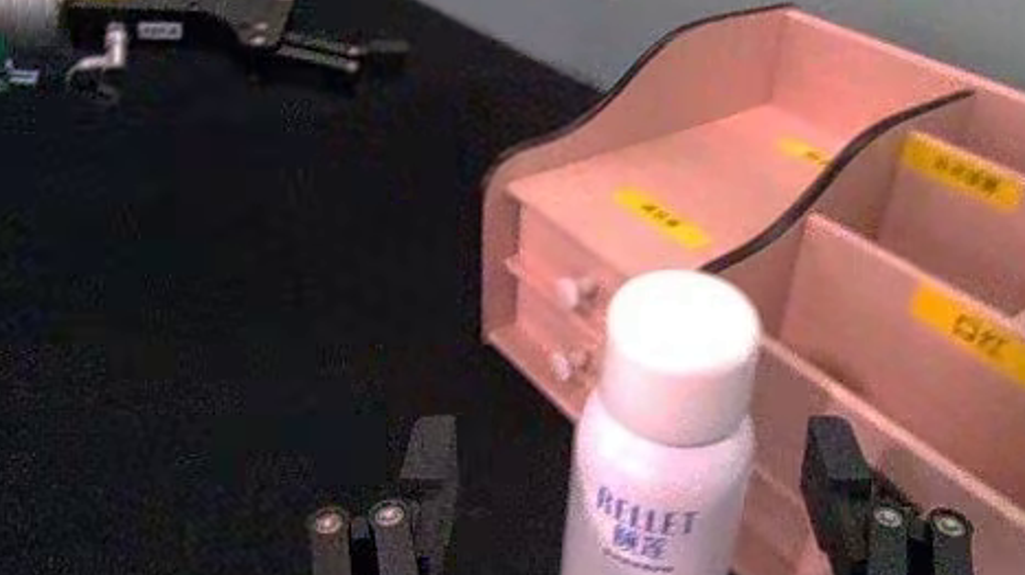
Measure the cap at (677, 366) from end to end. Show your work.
Physical span ≈ 4.0 cm
Endpoints: (666, 444), (691, 272)
Span in pixels = √((691 - 666)² + (444 - 272)²) = 174 px
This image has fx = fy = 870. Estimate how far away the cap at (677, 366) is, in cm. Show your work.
Depth = focal length · physical span / span in pixels = 870 · 4.0 / 174 = 20.0 cm
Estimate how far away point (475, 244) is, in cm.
47.9
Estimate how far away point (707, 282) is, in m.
0.21
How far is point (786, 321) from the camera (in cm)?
34.2
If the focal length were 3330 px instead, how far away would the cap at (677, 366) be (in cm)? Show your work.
Depth = focal length · physical span / span in pixels = 3330 · 4.0 / 174 = 76.6 cm
